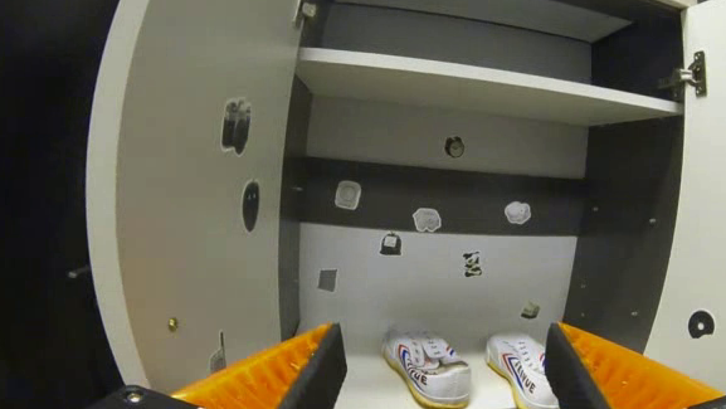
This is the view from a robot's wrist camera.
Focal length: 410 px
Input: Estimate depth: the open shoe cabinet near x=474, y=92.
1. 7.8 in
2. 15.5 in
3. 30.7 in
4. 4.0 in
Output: 2
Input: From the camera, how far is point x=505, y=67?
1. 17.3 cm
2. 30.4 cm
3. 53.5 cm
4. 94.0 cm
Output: 3
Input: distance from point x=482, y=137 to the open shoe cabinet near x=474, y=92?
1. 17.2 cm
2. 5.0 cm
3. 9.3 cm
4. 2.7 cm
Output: 1
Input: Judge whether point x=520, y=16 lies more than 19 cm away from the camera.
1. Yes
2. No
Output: 1
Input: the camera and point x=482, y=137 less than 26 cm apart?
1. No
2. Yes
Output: 1
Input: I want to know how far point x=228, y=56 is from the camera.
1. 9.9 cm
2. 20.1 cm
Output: 2
